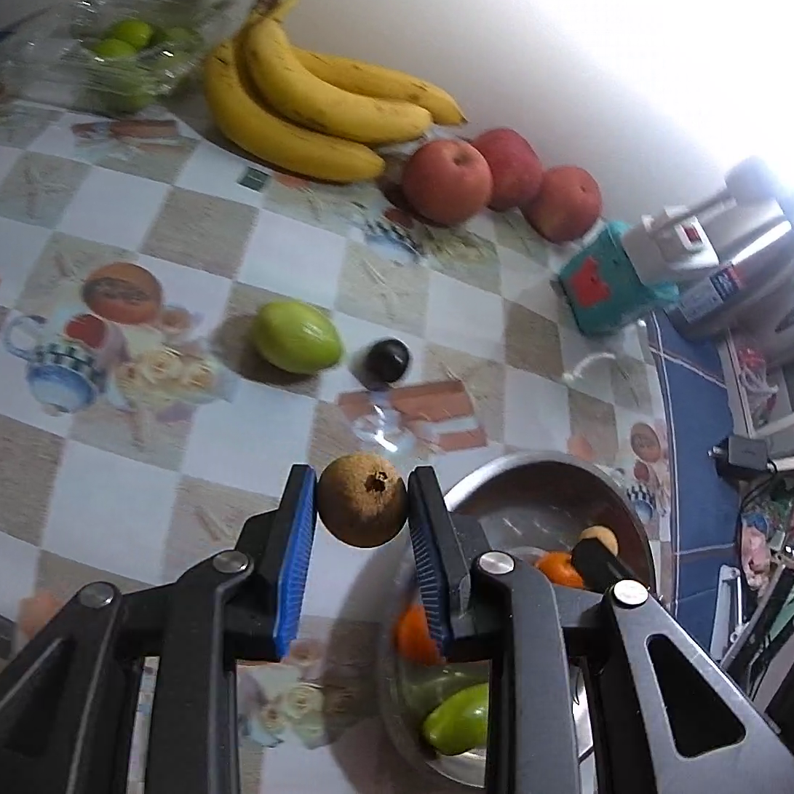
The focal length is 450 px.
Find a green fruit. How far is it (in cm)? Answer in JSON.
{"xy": [294, 335], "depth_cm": 24.0}
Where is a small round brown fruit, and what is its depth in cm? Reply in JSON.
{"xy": [362, 506], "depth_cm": 11.0}
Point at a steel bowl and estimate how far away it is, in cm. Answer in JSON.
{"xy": [532, 503], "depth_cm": 28.5}
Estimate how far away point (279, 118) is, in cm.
30.3
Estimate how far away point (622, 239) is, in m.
0.312
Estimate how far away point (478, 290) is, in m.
0.348
